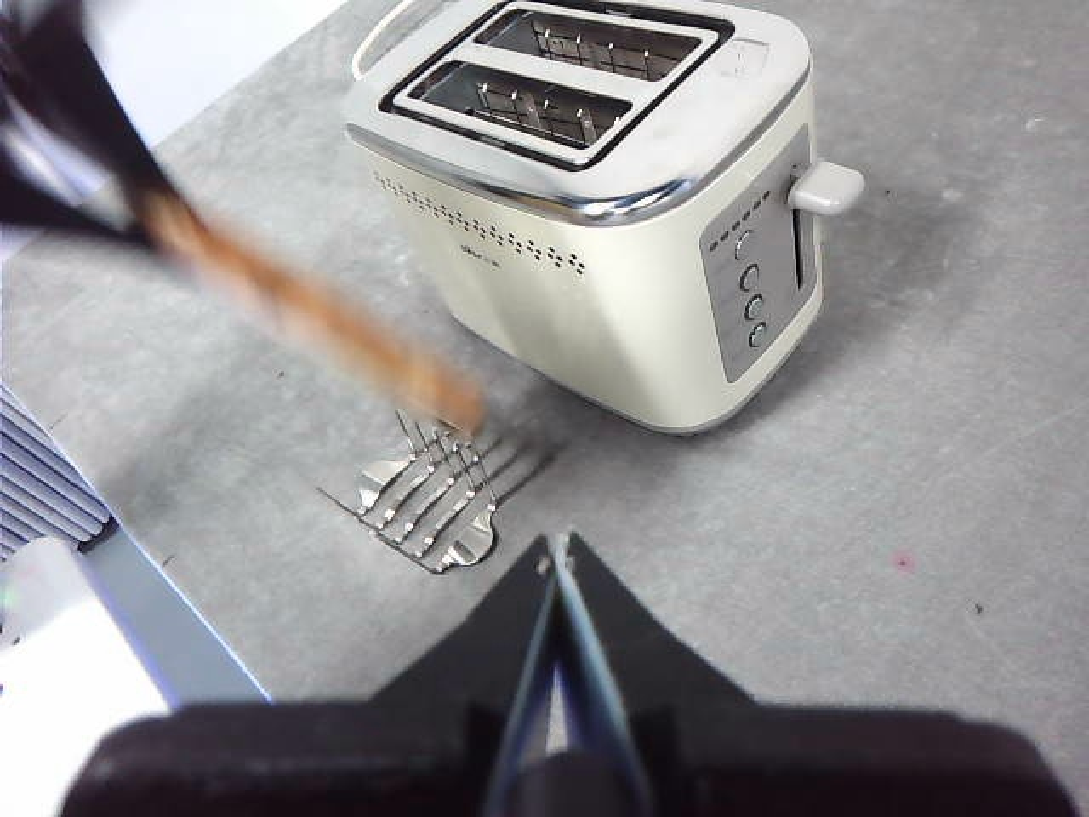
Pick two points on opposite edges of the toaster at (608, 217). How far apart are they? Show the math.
Real span ≈ 23.5 cm
Endpoints: (399, 217), (819, 217)
Span in the image = 819 − 399 = 420 px
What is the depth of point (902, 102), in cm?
57.0
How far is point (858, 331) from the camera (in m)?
0.460
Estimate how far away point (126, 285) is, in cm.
73.2
